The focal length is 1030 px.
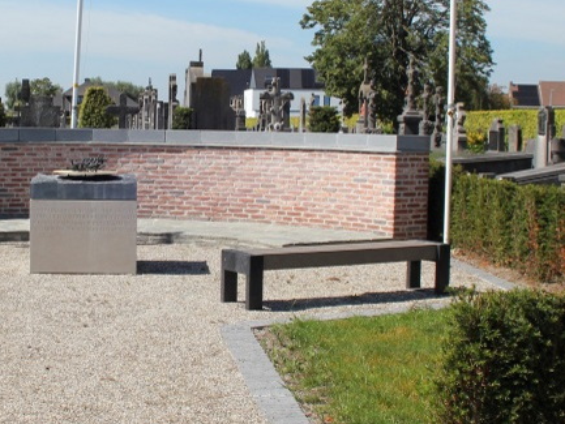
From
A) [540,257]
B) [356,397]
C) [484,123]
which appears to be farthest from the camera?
[484,123]

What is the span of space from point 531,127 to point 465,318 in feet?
134

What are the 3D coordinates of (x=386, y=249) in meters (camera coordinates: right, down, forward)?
(0.99, 0.36, 10.11)

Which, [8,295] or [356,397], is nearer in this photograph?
[356,397]

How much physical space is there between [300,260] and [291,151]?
5.94 meters

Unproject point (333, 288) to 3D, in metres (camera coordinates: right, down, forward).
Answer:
(0.50, 0.77, 10.60)

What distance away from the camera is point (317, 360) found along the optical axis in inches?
289

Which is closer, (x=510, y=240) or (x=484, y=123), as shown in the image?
(x=510, y=240)

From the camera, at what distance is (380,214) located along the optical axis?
47.6 ft

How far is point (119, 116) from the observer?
26.5 metres

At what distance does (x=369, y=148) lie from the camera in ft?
47.8

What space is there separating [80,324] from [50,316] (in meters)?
0.42

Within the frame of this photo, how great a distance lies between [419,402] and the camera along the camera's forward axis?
624cm

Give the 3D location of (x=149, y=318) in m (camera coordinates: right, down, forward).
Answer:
(-1.14, 0.92, 8.84)

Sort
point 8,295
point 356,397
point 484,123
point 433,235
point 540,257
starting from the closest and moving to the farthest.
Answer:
point 356,397 → point 8,295 → point 540,257 → point 433,235 → point 484,123

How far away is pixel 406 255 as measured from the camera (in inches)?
404

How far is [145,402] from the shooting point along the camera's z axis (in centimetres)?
634

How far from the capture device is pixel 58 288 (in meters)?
10.1

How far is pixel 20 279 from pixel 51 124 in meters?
9.53

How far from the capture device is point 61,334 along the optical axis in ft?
26.6

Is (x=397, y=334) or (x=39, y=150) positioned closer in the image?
(x=397, y=334)

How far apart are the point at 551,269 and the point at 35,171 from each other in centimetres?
797

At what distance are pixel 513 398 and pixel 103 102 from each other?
69.2ft
